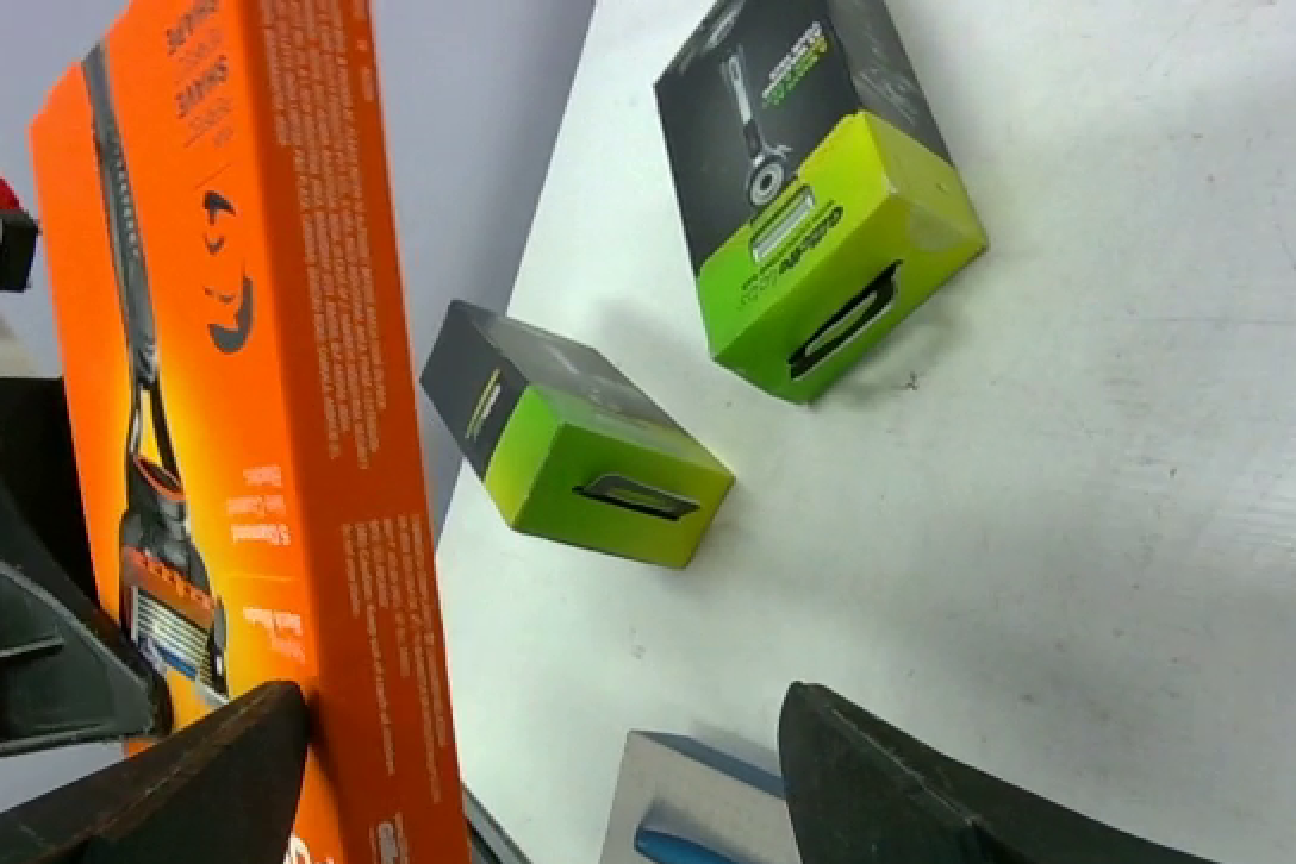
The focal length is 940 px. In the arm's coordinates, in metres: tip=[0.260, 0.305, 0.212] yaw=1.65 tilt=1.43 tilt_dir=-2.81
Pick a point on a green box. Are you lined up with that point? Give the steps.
Green box: pixel (825, 208)
Going straight down, the gripper lands at: (1205, 802)
Error right in the picture ~ -0.047 m
Error up in the picture ~ 0.218 m
Picture right, in the arm's axes = (cos(yaw), sin(yaw)) = (cos(1.65), sin(1.65)) = (-0.079, 0.997)
Picture up, in the arm's axes = (-sin(yaw), cos(yaw)) = (-0.997, -0.079)
Move = error right * picture right + error up * picture up = -0.047 * (-0.079, 0.997) + 0.218 * (-0.997, -0.079) = (-0.214, -0.064) m
New position = tip + move = (0.260, 0.305) + (-0.214, -0.064) = (0.046, 0.241) m
Distance to move = sqrt((-0.214)**2 + (-0.064)**2) = 0.223 m
Lined up (within 0.02 m)? 0.223 >= 0.02, so no
